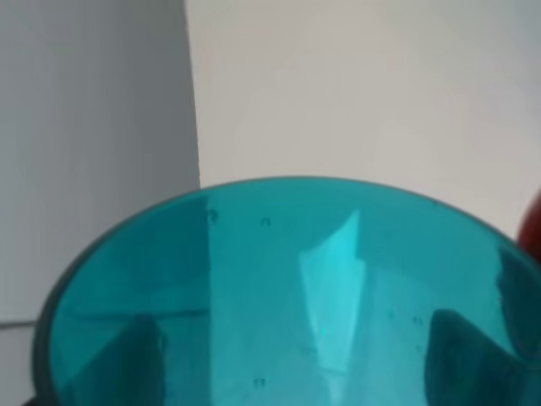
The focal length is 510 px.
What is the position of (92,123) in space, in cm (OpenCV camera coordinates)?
(-18.3, -8.0, 53.6)

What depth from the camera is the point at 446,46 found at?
272 mm

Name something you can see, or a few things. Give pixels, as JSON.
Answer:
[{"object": "teal wall", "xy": [296, 295]}]

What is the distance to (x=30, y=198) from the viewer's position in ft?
1.619

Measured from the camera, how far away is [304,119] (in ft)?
1.169

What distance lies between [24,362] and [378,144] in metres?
0.388

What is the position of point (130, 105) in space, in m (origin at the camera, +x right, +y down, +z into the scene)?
(-0.151, -0.103, 0.563)

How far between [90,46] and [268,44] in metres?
0.245

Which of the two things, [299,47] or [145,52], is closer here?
[299,47]

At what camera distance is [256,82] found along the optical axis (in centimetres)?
39.6

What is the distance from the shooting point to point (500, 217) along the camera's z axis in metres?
0.250

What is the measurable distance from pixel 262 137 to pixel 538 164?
20.4cm

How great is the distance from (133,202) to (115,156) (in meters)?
0.053

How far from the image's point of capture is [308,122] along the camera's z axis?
353 millimetres

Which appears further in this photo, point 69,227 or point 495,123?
point 69,227

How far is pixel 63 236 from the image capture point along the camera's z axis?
51.0 centimetres

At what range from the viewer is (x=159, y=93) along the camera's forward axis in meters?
0.585

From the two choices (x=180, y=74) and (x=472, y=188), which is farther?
(x=180, y=74)
